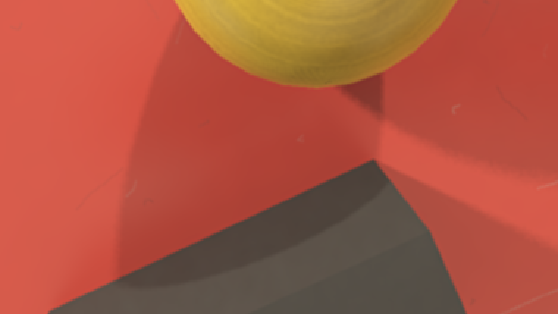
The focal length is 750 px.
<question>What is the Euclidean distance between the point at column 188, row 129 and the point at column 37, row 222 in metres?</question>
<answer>0.042m</answer>
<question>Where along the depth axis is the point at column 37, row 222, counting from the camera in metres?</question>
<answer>0.174m</answer>
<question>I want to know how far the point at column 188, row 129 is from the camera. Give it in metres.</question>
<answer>0.171m</answer>
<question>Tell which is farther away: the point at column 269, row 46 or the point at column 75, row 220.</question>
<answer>the point at column 75, row 220</answer>
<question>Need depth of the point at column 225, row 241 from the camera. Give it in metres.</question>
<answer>0.168m</answer>
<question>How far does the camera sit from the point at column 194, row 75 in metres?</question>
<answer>0.169m</answer>
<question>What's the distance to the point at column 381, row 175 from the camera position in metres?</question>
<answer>0.161m</answer>
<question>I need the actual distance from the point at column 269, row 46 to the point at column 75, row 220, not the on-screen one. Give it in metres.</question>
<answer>0.078m</answer>
